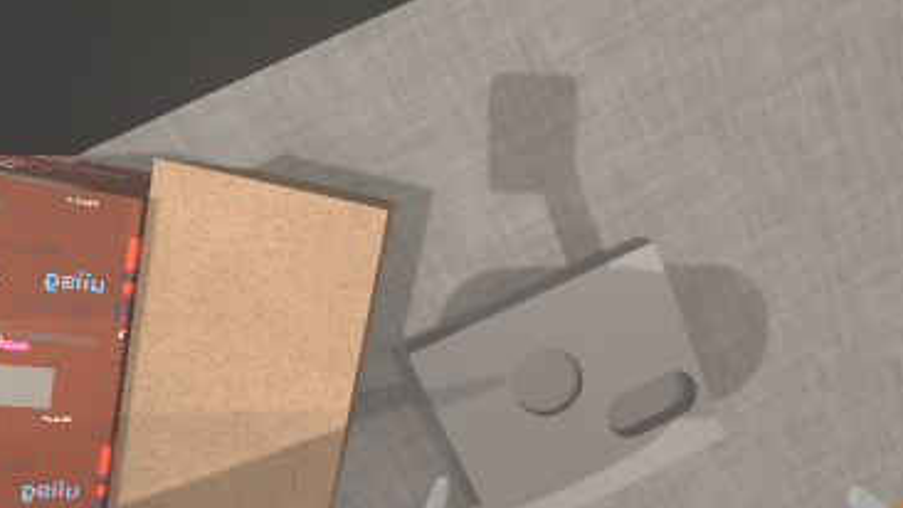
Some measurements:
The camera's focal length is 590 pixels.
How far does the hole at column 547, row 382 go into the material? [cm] 0.6
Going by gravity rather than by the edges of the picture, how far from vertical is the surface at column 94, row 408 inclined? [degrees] 76
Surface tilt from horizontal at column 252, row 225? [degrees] 0
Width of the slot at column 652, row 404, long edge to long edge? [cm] 2.3
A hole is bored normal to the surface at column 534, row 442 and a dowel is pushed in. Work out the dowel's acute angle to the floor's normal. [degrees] 0
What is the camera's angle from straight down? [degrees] 7
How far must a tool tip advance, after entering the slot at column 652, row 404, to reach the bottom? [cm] 1.1
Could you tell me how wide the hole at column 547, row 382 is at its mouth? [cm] 3.3
